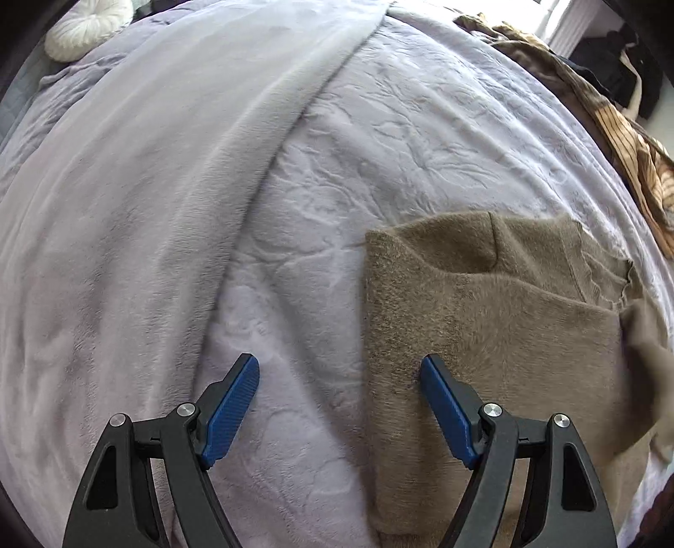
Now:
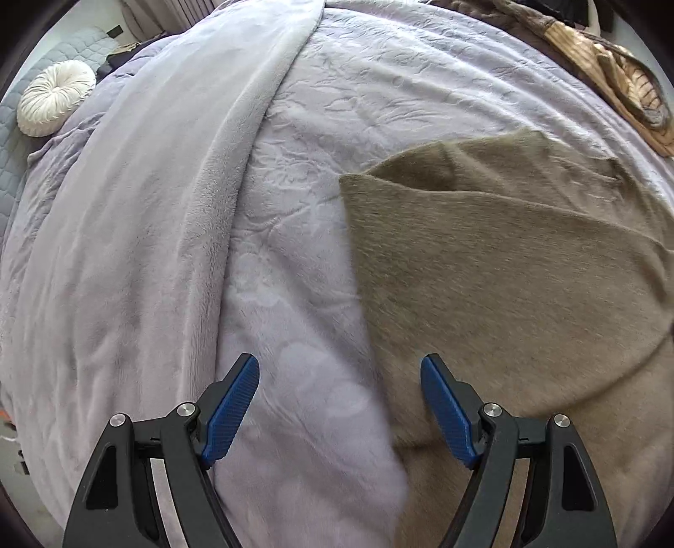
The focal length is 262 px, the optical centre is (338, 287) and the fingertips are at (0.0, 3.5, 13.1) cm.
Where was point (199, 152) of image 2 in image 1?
[213, 135]
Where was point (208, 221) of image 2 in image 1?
[205, 236]
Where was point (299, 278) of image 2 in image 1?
[304, 337]
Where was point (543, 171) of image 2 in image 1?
[572, 268]
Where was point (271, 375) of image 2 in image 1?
[255, 439]
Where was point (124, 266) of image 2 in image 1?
[94, 250]
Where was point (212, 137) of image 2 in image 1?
[233, 121]
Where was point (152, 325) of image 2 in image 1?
[113, 340]
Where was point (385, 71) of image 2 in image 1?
[444, 106]
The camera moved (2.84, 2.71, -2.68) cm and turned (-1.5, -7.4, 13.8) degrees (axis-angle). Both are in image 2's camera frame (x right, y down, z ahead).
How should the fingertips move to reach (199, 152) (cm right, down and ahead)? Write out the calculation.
Same point in image 1: (213, 135)
Lens distortion: too large to triangulate
Depth by eye ≈ 18.0 cm
Right of the camera ≈ -11.9 cm
Down from the camera ≈ -11.5 cm
Offset = (right, down, depth) - fingertips = (-11.9, -11.5, 18.0) - (0.0, 3.5, 13.1) = (-11.9, -15.0, 4.9) cm
Between the fingers? no
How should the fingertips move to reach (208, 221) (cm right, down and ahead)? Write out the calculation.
Same point in image 1: (205, 236)
Lens distortion: too large to triangulate
Depth by eye ≈ 16.0 cm
Right of the camera ≈ -9.0 cm
Down from the camera ≈ -4.5 cm
Offset = (right, down, depth) - fingertips = (-9.0, -4.5, 16.0) - (0.0, 3.5, 13.1) = (-9.0, -8.0, 2.9) cm
Between the fingers? no
